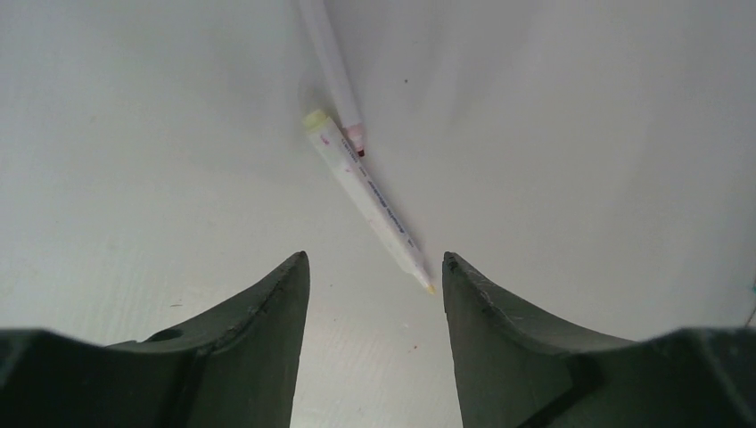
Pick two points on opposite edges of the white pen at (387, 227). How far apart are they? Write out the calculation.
Real size ≈ 11.4 cm
Opposite edges: (310, 113), (432, 293)
Apparent size = √((432 - 310)² + (293 - 113)²) = 217 px
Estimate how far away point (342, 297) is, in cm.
20.0
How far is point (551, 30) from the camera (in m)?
0.189
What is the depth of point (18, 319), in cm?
16.5
